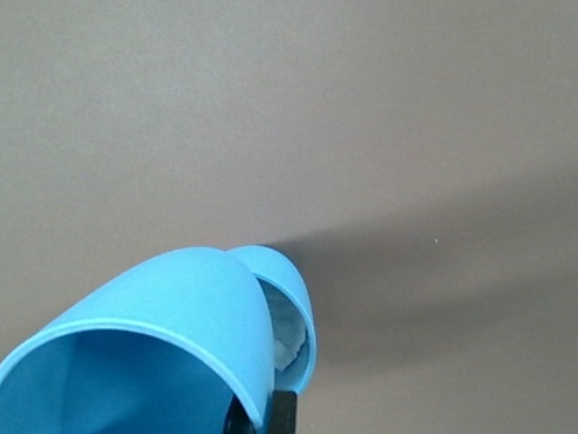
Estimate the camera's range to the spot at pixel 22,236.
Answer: 35.5 centimetres
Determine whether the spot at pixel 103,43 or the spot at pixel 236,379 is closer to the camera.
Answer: the spot at pixel 236,379
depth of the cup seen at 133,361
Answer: 20.2 centimetres
